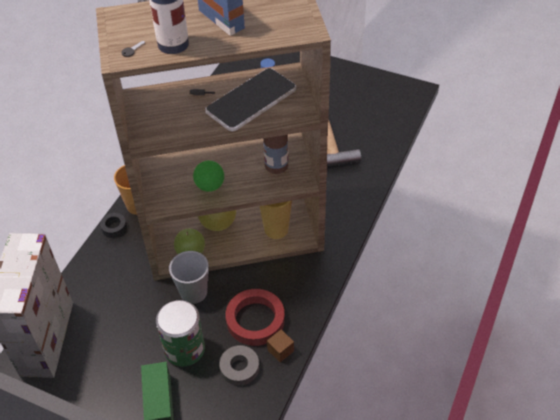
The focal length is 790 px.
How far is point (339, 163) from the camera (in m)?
1.718
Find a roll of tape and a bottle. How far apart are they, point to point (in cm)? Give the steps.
Roll of tape: pixel (111, 220), depth ≈ 163.6 cm
Bottle: pixel (276, 154), depth ≈ 143.1 cm
Difference across the image ≈ 36.1 cm
Depth difference = 163.6 − 143.1 = 20.5 cm
Distance = √(difference across the image² + depth difference²) = √(36.1² + 20.5²) = 41.5 cm
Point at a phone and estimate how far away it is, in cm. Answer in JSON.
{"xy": [250, 99], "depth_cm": 134.2}
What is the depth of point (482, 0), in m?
3.516
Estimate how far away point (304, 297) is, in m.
1.514
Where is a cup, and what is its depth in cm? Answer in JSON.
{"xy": [190, 271], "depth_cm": 151.8}
